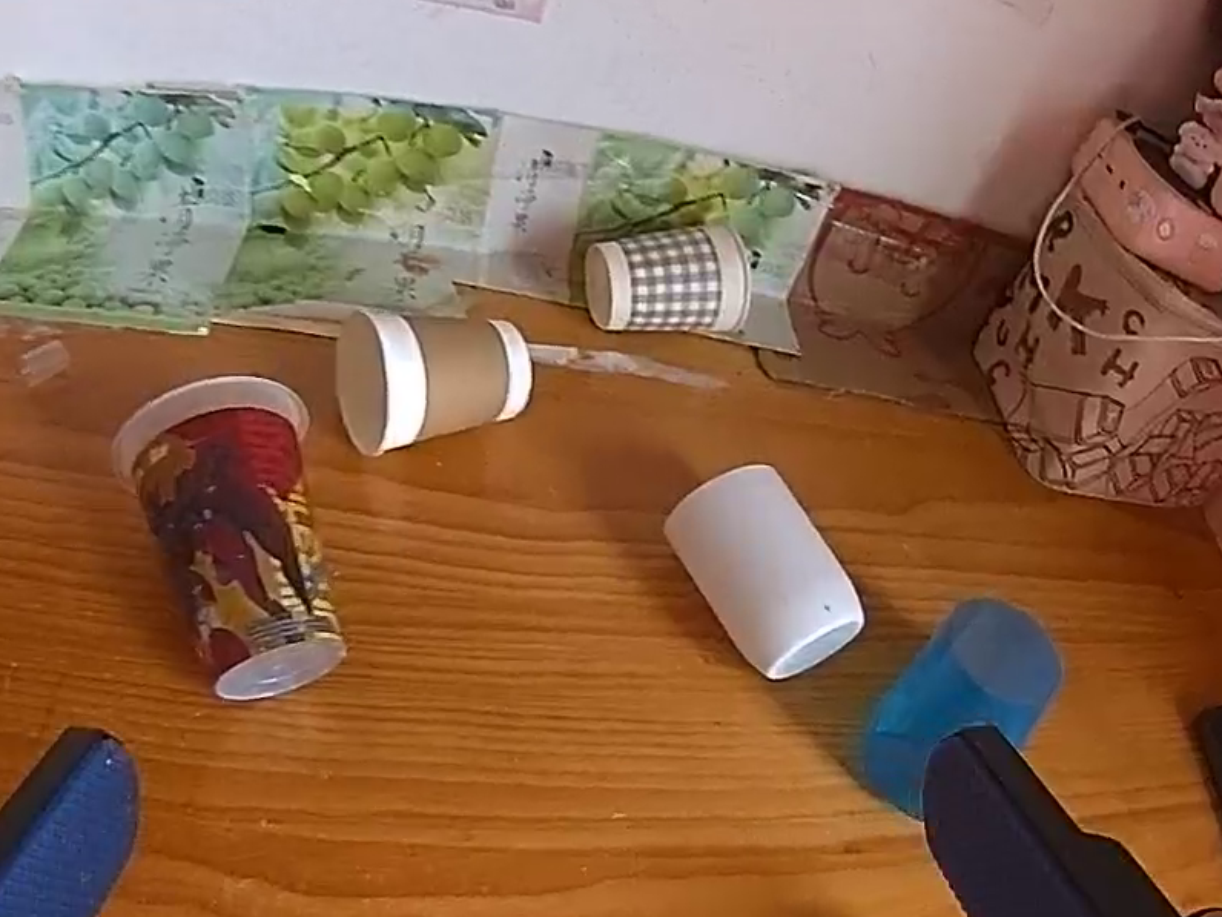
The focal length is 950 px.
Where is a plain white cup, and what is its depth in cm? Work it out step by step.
Location: (762, 564)
Endpoints: (707, 480), (823, 658)
Size in pixels = √((823 − 707)² + (658 − 480)²) = 212 px
Real size ≈ 9.7 cm
Depth = focal length × real size / size in pixels = 950 × 9.7 / 212 = 43.5 cm
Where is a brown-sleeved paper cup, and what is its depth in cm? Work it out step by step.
Location: (412, 377)
Endpoints: (336, 383), (530, 383)
Size in pixels = 530 − 336 = 194 px
Real size ≈ 9.7 cm
Depth = focal length × real size / size in pixels = 950 × 9.7 / 194 = 47.5 cm
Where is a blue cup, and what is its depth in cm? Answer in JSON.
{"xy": [992, 668], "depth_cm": 38.4}
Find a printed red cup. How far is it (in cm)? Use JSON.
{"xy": [208, 453], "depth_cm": 35.9}
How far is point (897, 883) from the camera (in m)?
0.36
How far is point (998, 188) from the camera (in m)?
0.55
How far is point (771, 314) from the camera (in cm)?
61.2
